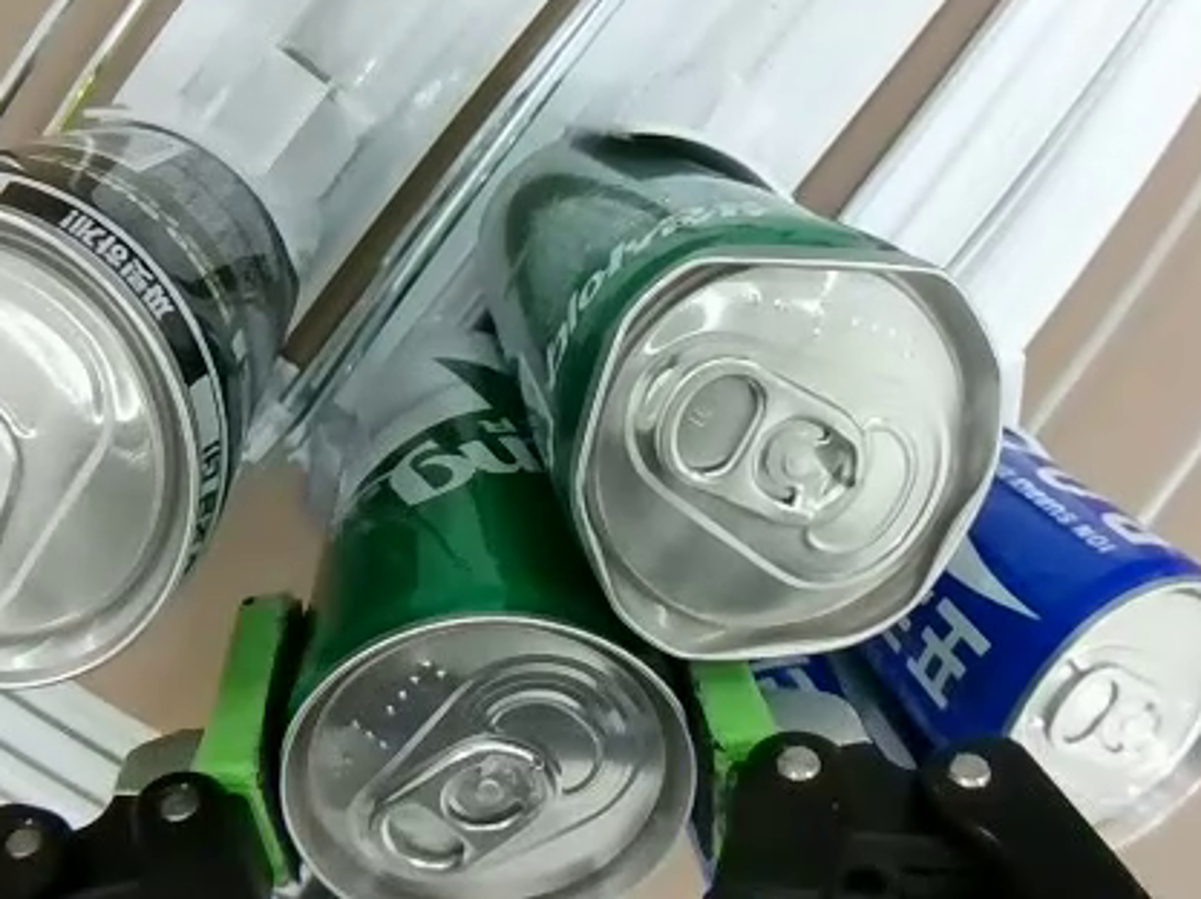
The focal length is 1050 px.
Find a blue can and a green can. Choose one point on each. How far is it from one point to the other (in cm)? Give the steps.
Blue can: at (1078, 638), depth: about 12.8 cm
Green can: at (758, 390), depth: about 10.9 cm
Offset across the image: about 6.1 cm
Depth offset = 12.8 - 10.9 = 1.9 cm
Total distance = sqrt(offset across the image^2 + depth offset^2) = sqrt(6.1^2 + 1.9^2) = 6.4 cm
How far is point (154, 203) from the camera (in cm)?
11.3
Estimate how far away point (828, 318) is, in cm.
10.8
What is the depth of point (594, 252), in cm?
12.8
